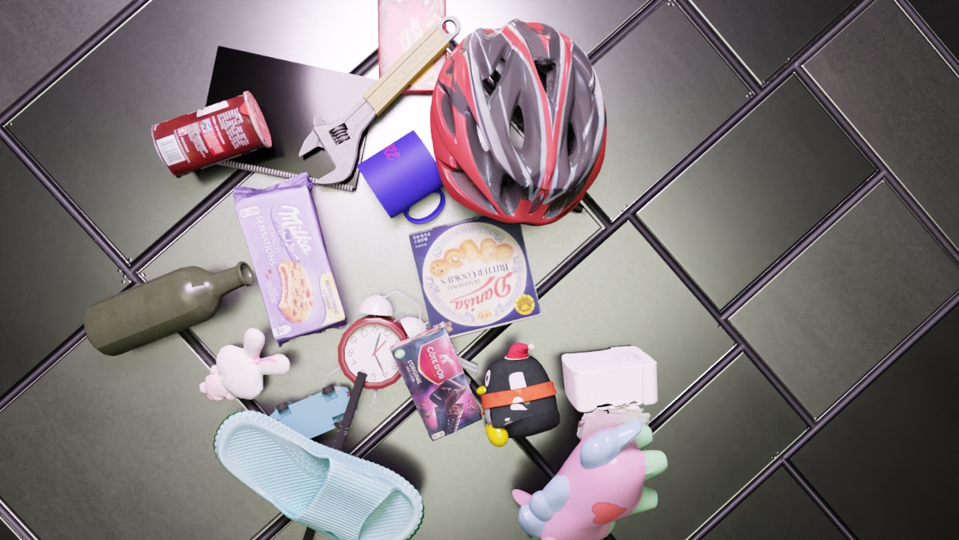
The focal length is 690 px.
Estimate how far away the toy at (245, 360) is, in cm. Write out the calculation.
Endpoints: (200, 391), (265, 337)
Physical size ≈ 10.7 cm
Size in the image = √((265 - 200)² + (391 - 337)²) = 85 px
Depth = focal length · physical size / size in the image = 690 · 10.7 / 85 = 86.9 cm
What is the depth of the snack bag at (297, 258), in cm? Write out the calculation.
Endpoints: (271, 185), (310, 333)
Physical size ≈ 19.3 cm
Size in the image = √((310 - 271)² + (333 - 185)²) = 153 px
Depth = focal length · physical size / size in the image = 690 · 19.3 / 153 = 87.0 cm
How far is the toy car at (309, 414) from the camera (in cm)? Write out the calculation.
Endpoints: (270, 417), (348, 387)
Physical size ≈ 10.8 cm
Size in the image = √((348 - 270)² + (417 - 387)²) = 84 px
Depth = focal length · physical size / size in the image = 690 · 10.8 / 84 = 88.7 cm
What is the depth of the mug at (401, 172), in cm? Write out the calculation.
Endpoints: (385, 147), (431, 220)
Physical size ≈ 11.0 cm
Size in the image = √((431 - 385)² + (220 - 147)²) = 86 px
Depth = focal length · physical size / size in the image = 690 · 11.0 / 86 = 88.3 cm
